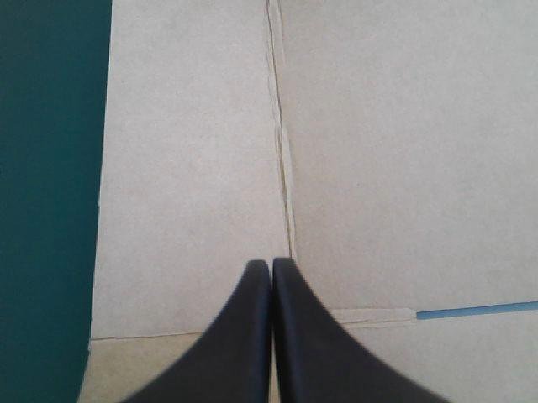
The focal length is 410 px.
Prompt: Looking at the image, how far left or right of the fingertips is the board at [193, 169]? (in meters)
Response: left: 0.046 m

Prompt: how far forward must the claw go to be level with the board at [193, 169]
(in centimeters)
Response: 15.1 cm

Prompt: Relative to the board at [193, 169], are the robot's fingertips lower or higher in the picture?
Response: lower

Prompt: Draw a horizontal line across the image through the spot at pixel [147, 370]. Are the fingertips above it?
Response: yes

